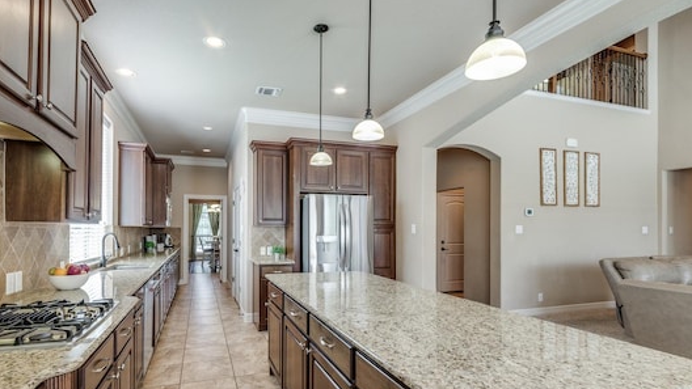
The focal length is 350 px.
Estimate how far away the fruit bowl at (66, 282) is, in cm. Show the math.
Edges: (48, 278), (89, 276)
Real size ≈ 26.9 cm
Size in pixels = sqrt((89 - 48)^2 + (278 - 276)^2) = 41 px
Depth = focal length * real size / size in pixels = 350 * 26.9 / 41 = 229.6 cm
